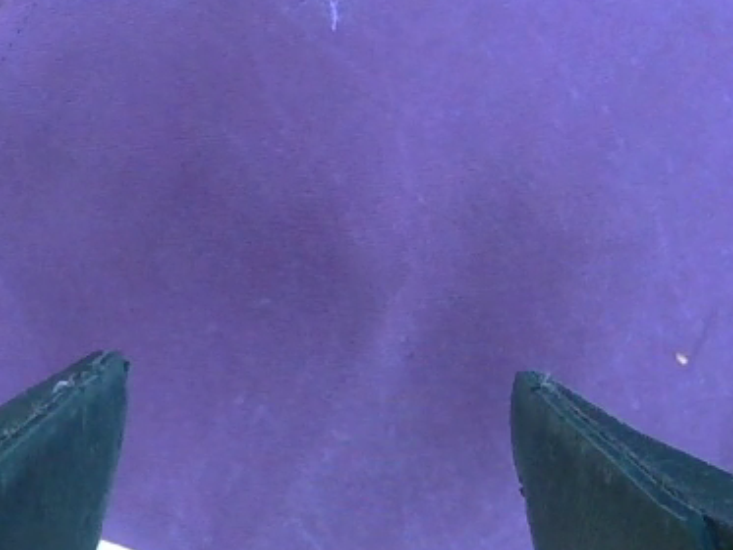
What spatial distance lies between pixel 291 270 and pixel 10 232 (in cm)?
6.9

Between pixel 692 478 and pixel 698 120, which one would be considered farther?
pixel 698 120

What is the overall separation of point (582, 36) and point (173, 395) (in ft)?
0.473

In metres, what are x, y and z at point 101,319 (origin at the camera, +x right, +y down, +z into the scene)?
(-0.065, 0.011, 0.184)

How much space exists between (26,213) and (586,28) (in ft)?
0.500

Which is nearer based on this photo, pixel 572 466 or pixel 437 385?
pixel 572 466

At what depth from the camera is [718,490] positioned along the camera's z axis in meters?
0.090

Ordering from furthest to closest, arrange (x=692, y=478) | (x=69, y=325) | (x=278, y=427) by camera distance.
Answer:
(x=278, y=427) > (x=69, y=325) > (x=692, y=478)

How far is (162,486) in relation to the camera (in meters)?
0.195

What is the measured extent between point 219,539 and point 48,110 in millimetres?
117

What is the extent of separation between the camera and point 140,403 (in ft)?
0.623

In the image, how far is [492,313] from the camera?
0.686 ft

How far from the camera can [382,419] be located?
207 millimetres

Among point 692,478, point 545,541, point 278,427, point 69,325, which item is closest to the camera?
point 692,478

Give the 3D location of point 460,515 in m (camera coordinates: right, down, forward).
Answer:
(0.025, 0.066, 0.210)

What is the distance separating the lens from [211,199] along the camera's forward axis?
0.191 meters

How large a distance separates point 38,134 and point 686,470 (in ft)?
0.493

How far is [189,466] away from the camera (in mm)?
196

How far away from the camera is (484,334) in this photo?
209mm

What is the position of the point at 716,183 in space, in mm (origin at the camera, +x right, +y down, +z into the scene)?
(95, -25, 213)

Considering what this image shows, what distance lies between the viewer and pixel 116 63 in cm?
17.9

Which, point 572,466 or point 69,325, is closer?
point 572,466

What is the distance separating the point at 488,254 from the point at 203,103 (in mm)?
84
